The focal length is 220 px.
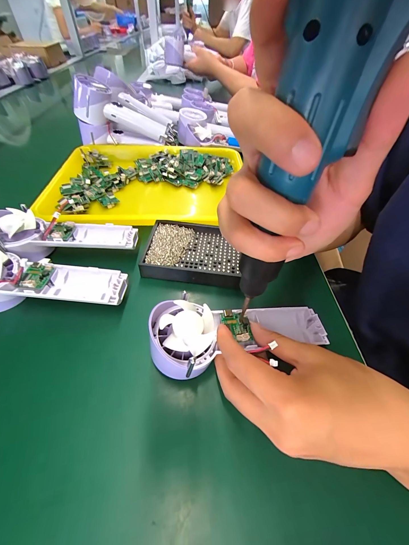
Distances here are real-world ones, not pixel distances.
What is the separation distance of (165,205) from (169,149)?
138mm

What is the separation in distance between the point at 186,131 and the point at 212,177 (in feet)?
0.474

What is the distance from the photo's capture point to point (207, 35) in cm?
139.3

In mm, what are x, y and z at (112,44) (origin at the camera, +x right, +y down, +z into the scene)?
(-590, -1465, 1409)

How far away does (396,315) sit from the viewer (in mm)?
242

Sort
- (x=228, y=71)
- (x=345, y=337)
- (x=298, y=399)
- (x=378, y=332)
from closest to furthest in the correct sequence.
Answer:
(x=298, y=399) < (x=345, y=337) < (x=378, y=332) < (x=228, y=71)

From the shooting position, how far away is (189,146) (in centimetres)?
46.0

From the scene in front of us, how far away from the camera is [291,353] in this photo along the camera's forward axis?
0.180 metres

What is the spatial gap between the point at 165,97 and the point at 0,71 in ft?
1.833

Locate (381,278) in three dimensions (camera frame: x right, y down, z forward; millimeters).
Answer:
(198, 7, 249)

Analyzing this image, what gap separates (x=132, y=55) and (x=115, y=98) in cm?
136.9

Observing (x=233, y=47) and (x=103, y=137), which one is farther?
(x=233, y=47)

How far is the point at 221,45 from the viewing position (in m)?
1.311

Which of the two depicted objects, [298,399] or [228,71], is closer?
[298,399]

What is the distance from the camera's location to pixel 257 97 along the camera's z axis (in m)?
0.095

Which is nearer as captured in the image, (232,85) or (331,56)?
(331,56)

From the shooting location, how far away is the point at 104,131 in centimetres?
44.2

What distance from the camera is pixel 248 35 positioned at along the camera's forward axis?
1252 mm

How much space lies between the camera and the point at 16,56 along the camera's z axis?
0.817m

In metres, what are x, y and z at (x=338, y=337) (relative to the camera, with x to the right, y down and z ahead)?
(0.134, 0.064, 0.222)

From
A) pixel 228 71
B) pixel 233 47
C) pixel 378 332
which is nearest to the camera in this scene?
pixel 378 332

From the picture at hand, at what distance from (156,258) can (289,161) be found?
8.17 inches

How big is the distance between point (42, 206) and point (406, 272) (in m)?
0.456
